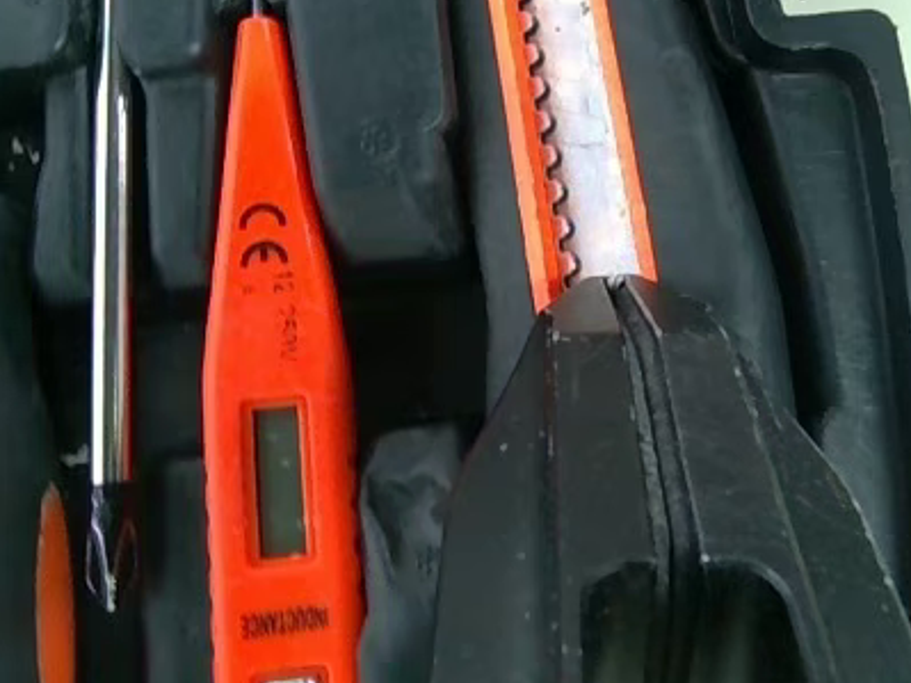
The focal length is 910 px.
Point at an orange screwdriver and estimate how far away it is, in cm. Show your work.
Position in the image: (277, 368)
Edge pixels: (207, 356), (346, 350)
Span in pixels = √((346 - 207)² + (356 - 350)²) = 139 px
True span ≈ 1.6 cm
Distance from the camera = focal length × true span / span in pixels = 910 × 1.6 / 139 = 10.5 cm
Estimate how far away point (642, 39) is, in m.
0.107
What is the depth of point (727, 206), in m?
0.102
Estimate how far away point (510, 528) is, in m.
0.062
